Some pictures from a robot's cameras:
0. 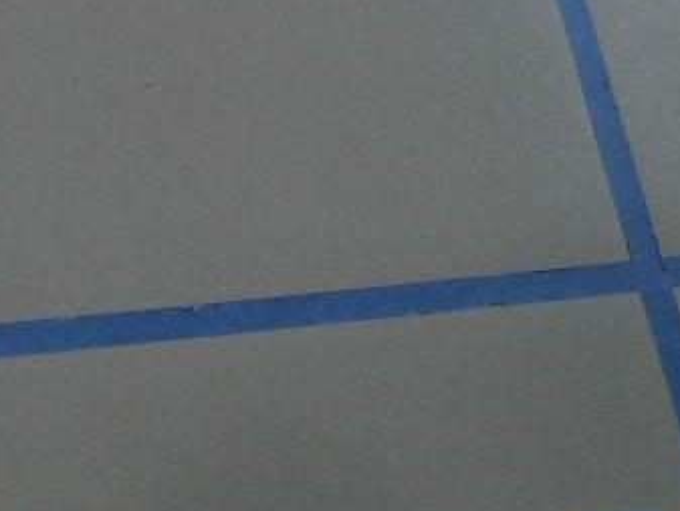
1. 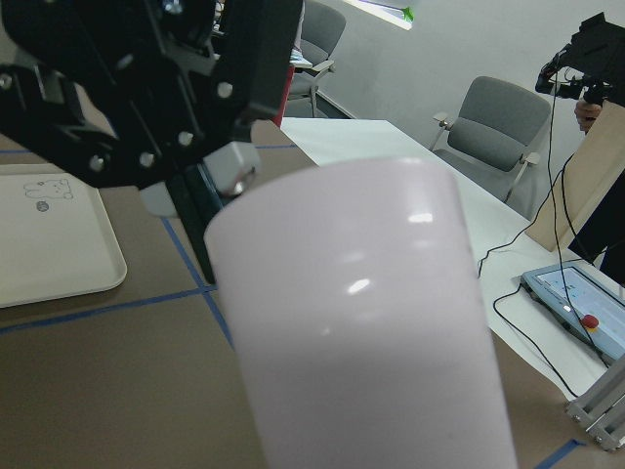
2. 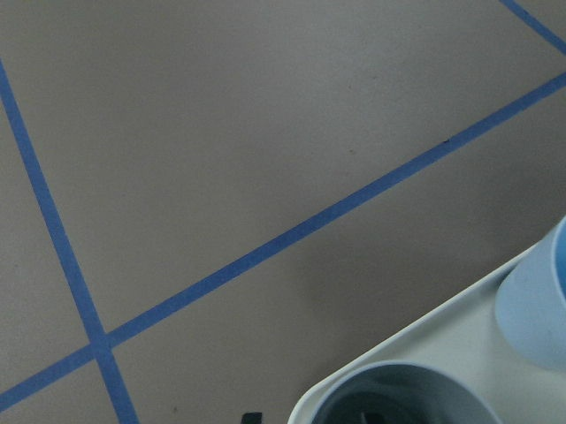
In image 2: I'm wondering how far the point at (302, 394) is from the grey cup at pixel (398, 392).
roughly 0.054 metres
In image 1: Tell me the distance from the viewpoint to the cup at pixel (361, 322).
roughly 0.103 metres
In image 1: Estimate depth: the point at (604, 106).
roughly 1.086 metres
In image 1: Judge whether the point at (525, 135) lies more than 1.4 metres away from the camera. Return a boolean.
true
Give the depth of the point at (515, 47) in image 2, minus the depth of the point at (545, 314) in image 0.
0.060 metres
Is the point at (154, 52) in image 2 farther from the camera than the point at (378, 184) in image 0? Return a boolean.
true
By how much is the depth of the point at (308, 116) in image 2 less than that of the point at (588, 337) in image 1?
0.604 metres
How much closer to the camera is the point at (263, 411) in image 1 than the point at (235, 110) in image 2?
0.197 metres
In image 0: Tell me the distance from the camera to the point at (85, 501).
roughly 0.238 metres
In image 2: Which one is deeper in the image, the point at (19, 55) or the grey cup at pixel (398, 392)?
the point at (19, 55)
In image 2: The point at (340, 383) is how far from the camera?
roughly 0.178 metres
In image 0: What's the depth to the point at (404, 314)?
roughly 0.264 metres
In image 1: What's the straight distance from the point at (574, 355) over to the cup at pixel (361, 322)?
roughly 0.970 metres
